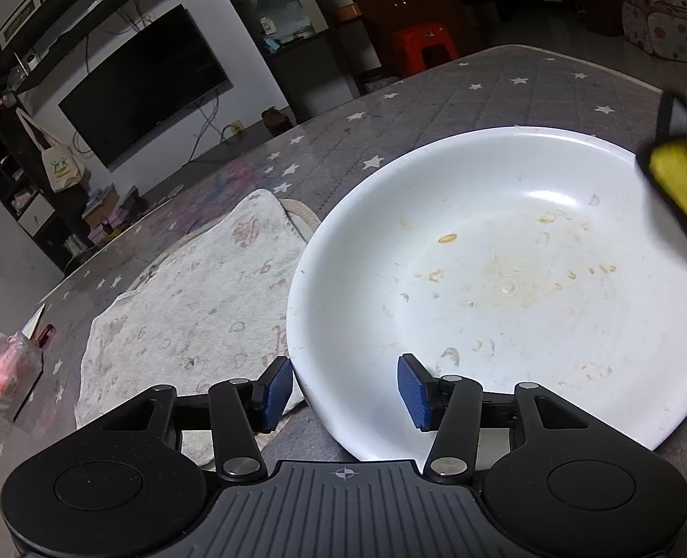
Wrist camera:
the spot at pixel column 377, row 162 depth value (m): 0.332
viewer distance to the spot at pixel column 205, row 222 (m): 0.409
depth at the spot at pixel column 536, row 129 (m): 0.196
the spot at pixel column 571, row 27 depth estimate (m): 2.314
